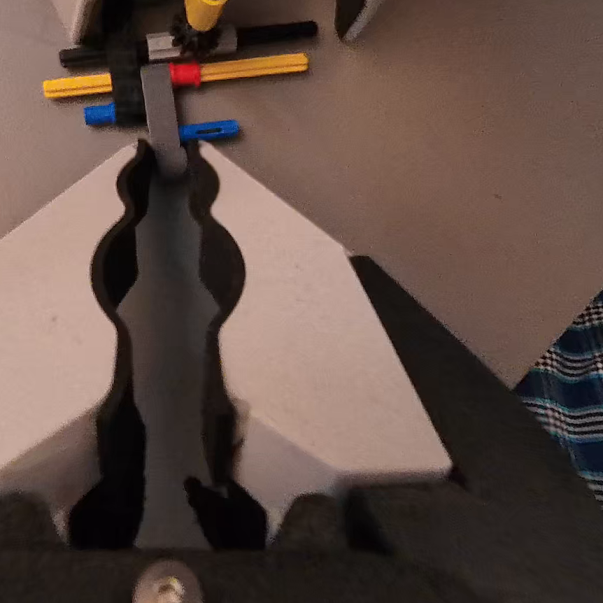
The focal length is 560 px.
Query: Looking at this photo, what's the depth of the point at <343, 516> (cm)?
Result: 6.9 centimeters.
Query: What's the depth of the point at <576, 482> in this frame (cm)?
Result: 7.5 centimeters.
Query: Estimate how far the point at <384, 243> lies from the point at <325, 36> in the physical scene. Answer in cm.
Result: 6.1 centimeters.
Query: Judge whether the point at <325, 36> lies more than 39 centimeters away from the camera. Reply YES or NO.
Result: NO.
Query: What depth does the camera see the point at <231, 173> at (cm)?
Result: 11.3 centimeters.
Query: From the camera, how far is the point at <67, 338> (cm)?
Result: 7.6 centimeters.
